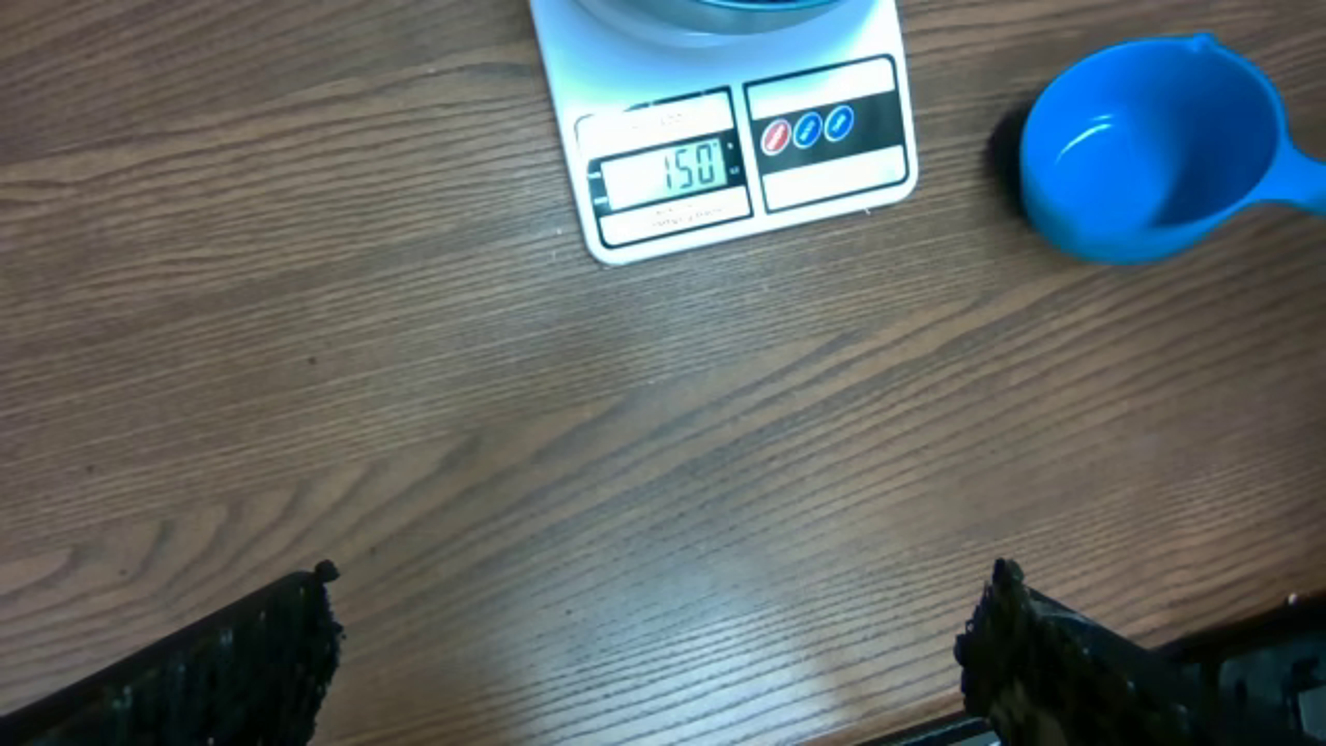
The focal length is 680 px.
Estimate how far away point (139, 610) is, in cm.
30.2
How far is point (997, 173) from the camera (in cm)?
32.2
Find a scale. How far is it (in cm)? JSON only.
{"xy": [724, 154], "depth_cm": 29.1}
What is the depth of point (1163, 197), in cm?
30.8
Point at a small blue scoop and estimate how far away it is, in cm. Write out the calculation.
Position in the image: (1150, 154)
Endpoints: (1135, 42), (1190, 246)
Size in pixels = √((1190 − 1135)² + (246 − 42)²) = 211 px
True size ≈ 8.8 cm
Depth = focal length × true size / size in pixels = 680 × 8.8 / 211 = 28.4 cm
